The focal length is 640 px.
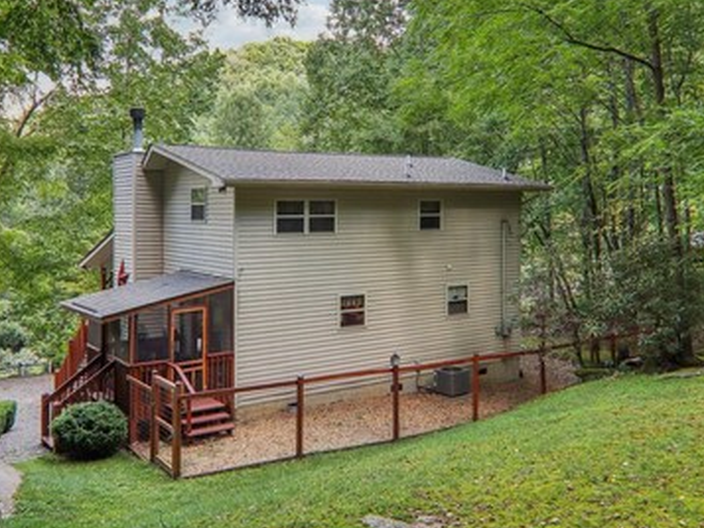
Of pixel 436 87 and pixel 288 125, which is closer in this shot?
pixel 436 87

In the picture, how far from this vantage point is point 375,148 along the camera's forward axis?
21.2 m

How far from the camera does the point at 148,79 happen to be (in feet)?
63.9

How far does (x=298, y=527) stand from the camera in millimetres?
4657

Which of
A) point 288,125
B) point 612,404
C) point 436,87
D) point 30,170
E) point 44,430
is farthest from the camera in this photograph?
point 288,125

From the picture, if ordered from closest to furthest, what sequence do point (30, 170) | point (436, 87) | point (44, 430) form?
point (44, 430) < point (436, 87) < point (30, 170)

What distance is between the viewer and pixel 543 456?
6.14 meters

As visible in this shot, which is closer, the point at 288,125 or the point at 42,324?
the point at 42,324

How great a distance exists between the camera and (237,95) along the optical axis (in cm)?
3206

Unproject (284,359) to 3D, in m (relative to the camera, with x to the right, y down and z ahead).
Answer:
(-1.34, 1.89, 12.50)

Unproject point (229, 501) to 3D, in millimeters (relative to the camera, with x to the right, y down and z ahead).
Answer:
(-1368, 2649, 7015)

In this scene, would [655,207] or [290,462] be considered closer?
[290,462]

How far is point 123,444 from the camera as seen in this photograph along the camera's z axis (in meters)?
10.4

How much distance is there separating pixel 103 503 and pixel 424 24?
10752 millimetres

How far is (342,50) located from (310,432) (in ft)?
46.8

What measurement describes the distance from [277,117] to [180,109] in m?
17.9

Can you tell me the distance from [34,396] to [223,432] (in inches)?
272

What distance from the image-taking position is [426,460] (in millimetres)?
7118

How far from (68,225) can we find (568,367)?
594 inches

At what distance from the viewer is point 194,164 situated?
11919 millimetres

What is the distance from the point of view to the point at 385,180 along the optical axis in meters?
12.6

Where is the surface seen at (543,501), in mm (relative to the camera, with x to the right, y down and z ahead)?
(1386, 1730, 4663)

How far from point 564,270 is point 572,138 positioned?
6400 millimetres
